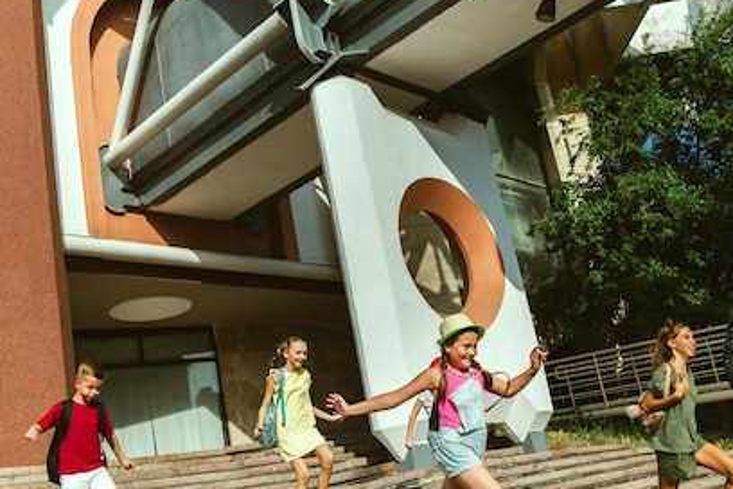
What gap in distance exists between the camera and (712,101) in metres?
17.3

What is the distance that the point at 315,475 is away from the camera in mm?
9181

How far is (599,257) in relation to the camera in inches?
682

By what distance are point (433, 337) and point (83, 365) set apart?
634cm

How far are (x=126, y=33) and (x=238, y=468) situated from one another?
9.69 m

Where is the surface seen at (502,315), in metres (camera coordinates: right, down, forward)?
(2.07, 1.09, 12.21)

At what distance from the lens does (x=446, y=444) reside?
437 cm

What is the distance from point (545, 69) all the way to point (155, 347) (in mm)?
14562

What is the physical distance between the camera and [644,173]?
56.1 feet

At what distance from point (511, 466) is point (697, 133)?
10197mm

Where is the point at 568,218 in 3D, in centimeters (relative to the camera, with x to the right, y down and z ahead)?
(444, -56, 1777)

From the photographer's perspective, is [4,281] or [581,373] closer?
[4,281]

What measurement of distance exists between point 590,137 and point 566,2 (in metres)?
8.64

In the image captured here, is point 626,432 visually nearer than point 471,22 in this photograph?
No

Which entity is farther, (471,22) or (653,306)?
(653,306)

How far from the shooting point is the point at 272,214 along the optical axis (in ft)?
55.5

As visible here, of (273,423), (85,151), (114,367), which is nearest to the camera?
(273,423)

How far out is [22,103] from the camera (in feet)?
38.9

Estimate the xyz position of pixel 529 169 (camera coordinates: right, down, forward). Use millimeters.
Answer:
(4968, -2263, 24776)

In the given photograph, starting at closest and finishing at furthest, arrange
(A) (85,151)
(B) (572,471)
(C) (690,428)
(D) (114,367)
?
(C) (690,428)
(B) (572,471)
(A) (85,151)
(D) (114,367)

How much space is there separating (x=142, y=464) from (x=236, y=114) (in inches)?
221

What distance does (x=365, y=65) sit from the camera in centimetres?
1168

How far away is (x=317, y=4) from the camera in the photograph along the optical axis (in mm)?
10964
